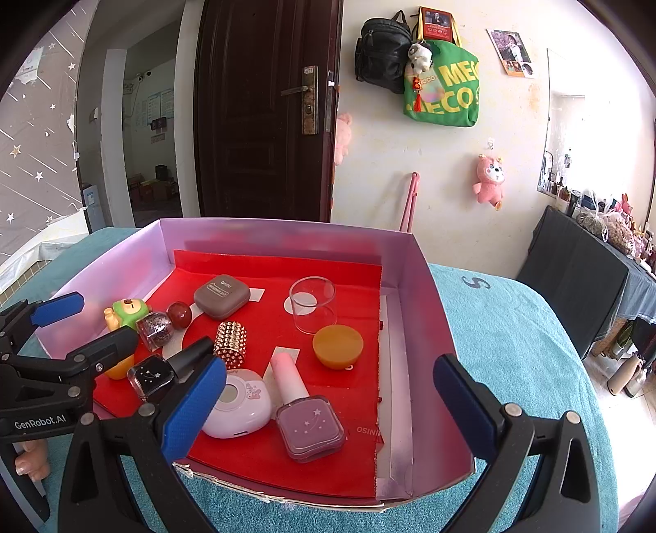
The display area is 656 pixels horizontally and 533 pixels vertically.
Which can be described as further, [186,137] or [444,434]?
[186,137]

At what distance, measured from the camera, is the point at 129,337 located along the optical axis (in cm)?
10.8

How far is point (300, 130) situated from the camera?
73.9 cm

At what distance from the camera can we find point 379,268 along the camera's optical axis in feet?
0.794

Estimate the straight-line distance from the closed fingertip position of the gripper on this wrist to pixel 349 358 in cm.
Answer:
4.1

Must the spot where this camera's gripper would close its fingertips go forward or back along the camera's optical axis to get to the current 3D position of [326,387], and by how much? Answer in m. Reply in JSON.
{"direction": "forward", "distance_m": 0.034}

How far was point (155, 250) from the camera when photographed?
0.855 ft

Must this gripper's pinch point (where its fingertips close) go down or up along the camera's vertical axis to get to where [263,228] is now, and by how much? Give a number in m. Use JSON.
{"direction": "up", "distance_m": 0.094}

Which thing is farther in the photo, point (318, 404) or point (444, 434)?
point (318, 404)

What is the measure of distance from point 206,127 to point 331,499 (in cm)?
133.2

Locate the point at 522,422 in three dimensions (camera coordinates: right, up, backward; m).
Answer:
(0.060, -0.043, -0.051)

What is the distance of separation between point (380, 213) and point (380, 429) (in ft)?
3.631

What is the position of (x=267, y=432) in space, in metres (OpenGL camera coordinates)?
(-0.037, -0.091, -0.131)

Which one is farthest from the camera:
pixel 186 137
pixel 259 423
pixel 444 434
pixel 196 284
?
pixel 186 137

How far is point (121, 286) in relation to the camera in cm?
20.8

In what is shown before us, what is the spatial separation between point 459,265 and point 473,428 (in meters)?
1.303

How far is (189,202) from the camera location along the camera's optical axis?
1.288 metres

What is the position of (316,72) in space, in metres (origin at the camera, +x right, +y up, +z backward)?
(-0.039, 0.681, -0.594)

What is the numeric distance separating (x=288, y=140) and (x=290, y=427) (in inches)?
35.17

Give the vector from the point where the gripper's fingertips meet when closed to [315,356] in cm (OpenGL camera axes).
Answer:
(-1.1, -1.9, -5.7)

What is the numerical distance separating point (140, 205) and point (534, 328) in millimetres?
4810

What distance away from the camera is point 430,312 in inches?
6.05

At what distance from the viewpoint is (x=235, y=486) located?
0.100 meters

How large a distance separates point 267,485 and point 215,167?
1242mm

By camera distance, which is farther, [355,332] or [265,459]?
[355,332]

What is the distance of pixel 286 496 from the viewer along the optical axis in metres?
0.099

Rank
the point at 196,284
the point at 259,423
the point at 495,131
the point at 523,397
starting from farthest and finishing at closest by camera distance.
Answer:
the point at 495,131, the point at 196,284, the point at 523,397, the point at 259,423
